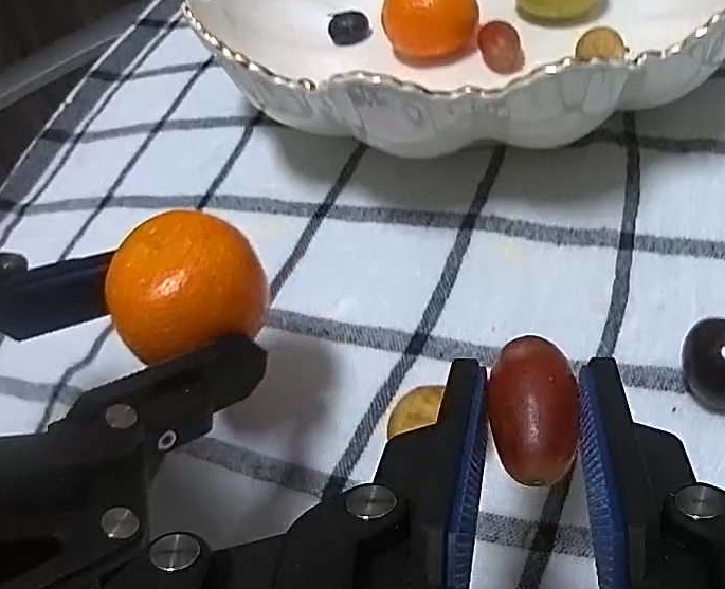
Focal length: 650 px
Query: dist the red oval fruit @ (532, 408) to the point at (526, 86)?
Result: 104 mm
Query: Calculate the distance from the point at (712, 203) to the point at (464, 185).
Result: 97 mm
Query: Measure the straight-line distance from the point at (316, 379) to the point at (55, 116).
Result: 265 mm
Query: How much distance separates the camera from the red oval fruit @ (532, 408)?
Result: 114 mm
Query: How much further away from here is the point at (464, 185) than the point at (316, 379)?
Result: 35 mm
Query: how far apart the point at (502, 535) and the point at (368, 434)
Result: 52 mm
